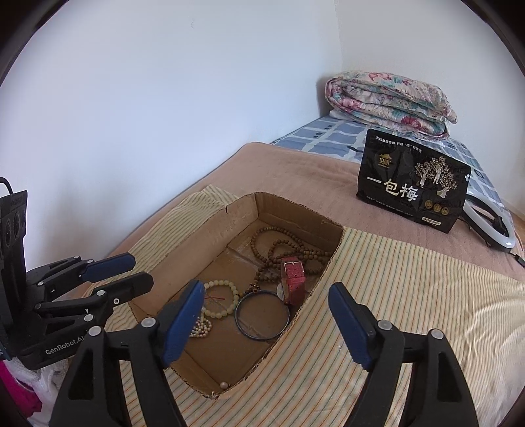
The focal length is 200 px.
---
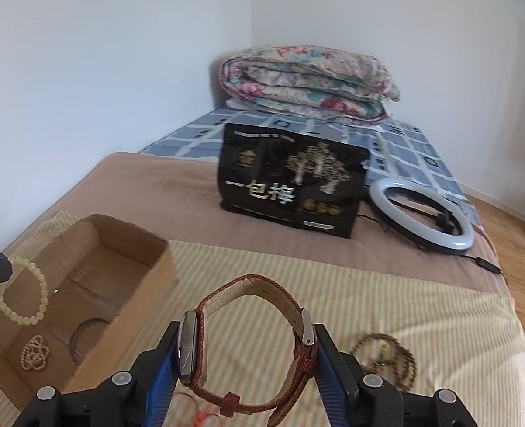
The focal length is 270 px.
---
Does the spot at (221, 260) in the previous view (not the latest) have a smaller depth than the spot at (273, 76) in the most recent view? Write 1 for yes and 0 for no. 1
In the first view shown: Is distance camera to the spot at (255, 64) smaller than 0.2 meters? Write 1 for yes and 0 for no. 0
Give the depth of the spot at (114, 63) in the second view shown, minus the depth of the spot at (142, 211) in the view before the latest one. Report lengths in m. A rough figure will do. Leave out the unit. 0.14
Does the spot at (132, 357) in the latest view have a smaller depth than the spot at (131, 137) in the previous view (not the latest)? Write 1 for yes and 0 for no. 1
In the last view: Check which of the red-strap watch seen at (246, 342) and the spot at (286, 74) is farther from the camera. spot at (286, 74)
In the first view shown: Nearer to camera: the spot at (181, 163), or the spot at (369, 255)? spot at (369, 255)
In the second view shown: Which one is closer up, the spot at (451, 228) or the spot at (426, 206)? spot at (451, 228)
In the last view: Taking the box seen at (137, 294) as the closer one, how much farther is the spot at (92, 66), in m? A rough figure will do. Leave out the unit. 0.25
